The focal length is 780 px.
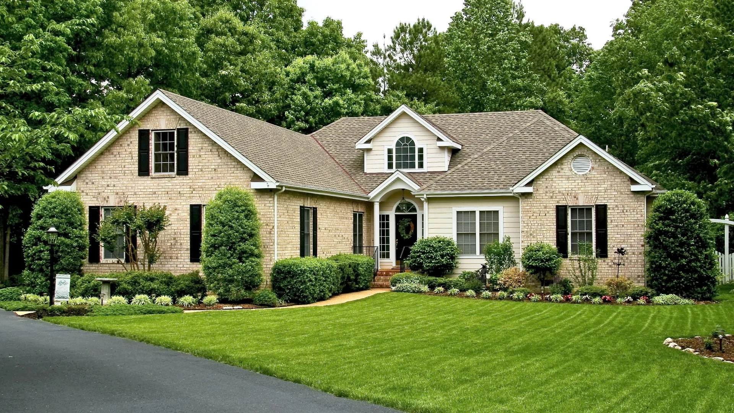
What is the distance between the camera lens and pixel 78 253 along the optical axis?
22984mm

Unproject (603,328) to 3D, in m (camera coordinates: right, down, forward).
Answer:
(4.89, 2.52, 16.05)

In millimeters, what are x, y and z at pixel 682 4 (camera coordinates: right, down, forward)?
(13114, -8386, 32250)

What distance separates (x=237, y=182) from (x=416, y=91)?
29.1 m

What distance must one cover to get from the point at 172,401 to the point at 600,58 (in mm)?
36445

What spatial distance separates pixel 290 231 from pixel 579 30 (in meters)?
41.5

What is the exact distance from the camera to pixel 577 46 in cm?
5691

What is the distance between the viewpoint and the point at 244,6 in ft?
154

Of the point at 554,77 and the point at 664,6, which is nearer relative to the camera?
the point at 664,6

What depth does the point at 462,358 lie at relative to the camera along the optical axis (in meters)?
12.5

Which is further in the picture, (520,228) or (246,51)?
(246,51)

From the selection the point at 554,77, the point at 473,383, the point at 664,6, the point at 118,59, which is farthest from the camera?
the point at 554,77

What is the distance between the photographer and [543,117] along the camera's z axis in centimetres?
3103

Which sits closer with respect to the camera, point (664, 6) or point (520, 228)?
point (520, 228)

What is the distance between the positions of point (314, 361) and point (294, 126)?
27940mm

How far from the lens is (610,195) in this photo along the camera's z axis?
78.8ft

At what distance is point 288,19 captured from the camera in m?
46.9

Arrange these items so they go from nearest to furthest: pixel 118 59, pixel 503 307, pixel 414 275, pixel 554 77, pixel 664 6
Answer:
1. pixel 503 307
2. pixel 414 275
3. pixel 118 59
4. pixel 664 6
5. pixel 554 77

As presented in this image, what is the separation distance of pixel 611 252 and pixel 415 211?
7.38 meters

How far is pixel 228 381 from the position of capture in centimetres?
1074

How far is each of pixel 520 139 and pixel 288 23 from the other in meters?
22.0

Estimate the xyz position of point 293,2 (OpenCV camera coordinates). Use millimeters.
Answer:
(-4528, -12507, 47562)

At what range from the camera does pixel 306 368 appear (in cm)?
1154
